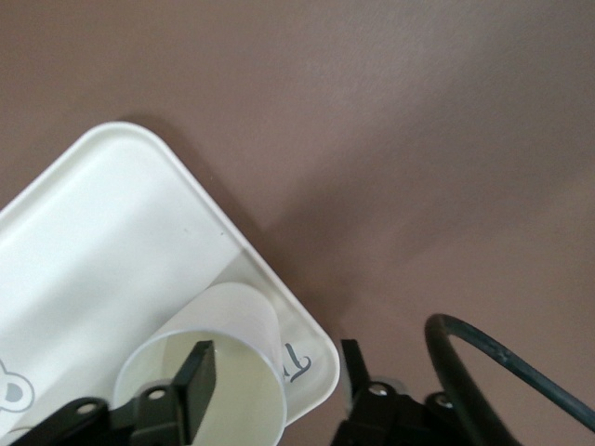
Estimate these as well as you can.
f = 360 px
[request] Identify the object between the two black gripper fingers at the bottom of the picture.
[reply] It is a white cup lying on its side.
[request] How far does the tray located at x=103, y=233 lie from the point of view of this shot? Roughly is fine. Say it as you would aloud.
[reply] two hundred twenty-five millimetres
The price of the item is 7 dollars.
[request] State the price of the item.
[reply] 7 dollars
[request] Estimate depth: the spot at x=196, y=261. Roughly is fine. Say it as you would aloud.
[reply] two hundred twenty-eight millimetres
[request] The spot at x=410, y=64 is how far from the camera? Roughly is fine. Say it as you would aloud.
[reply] two hundred five millimetres
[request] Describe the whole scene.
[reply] A white tray with rounded corners and some printed markings sits on a plain brownish surface, with a white cup lying on its side on it. Black gripper fingers reach in from the bottom edge, and a black cable curves in at the lower right.
